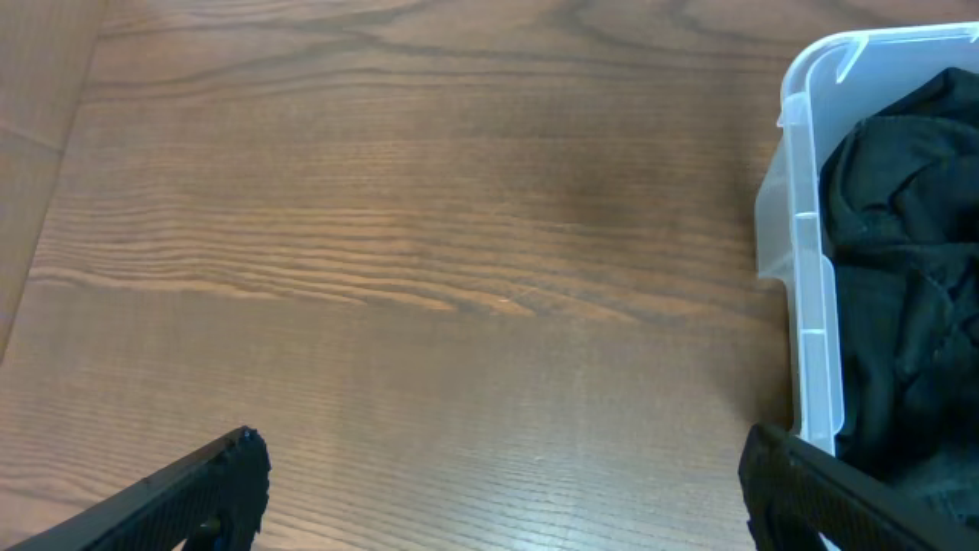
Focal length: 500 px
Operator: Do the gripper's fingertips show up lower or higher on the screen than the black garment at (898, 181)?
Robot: lower
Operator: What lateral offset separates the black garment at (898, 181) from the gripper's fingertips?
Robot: 21.0 cm right
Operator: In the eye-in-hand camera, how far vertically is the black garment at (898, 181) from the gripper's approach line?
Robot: 0.4 cm up
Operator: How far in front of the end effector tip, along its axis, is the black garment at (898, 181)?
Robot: about 18.0 cm
